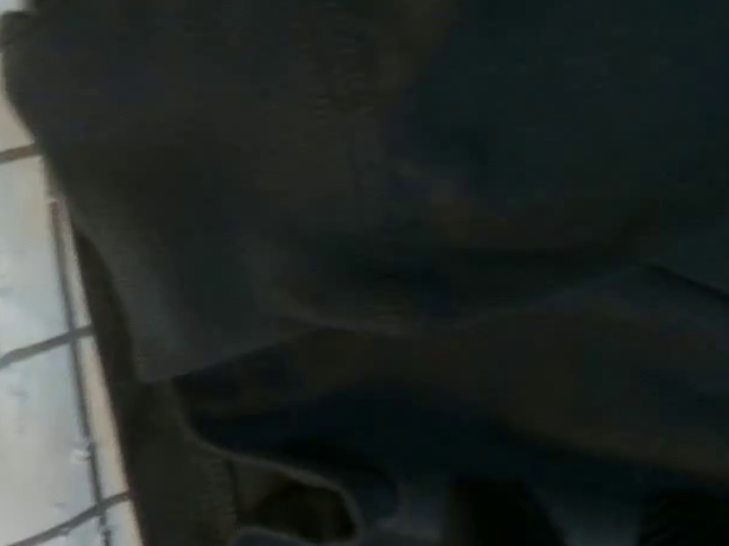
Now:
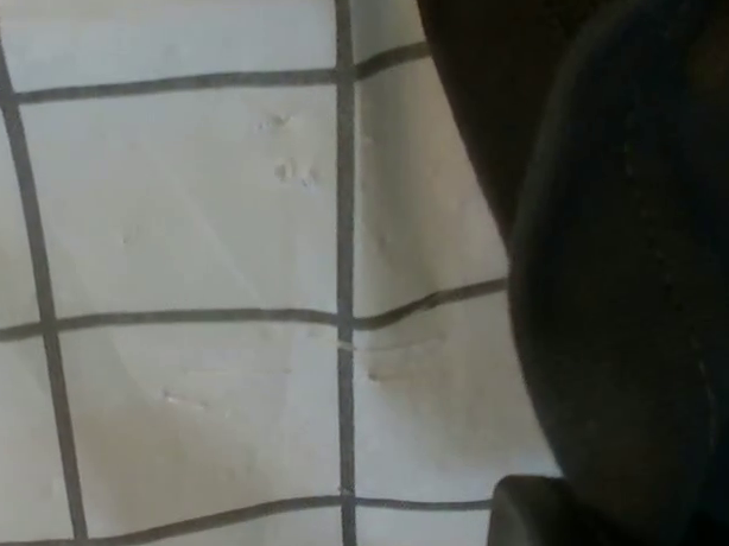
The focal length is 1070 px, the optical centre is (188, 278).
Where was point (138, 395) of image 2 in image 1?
out of view
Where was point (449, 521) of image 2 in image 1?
out of view
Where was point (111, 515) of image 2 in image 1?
out of view
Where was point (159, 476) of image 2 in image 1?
out of view
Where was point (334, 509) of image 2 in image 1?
out of view
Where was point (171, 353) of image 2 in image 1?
out of view
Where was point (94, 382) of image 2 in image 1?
out of view
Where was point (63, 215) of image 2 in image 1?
out of view
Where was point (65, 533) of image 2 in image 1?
out of view
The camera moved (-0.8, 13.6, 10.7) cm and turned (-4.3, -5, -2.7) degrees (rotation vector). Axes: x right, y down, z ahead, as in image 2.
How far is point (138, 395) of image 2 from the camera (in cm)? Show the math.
In image 1: out of view, so can't triangulate
Depth by eye ≈ 17.9 cm
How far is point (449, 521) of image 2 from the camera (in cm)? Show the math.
In image 1: out of view, so can't triangulate
Depth by eye ≈ 19.1 cm
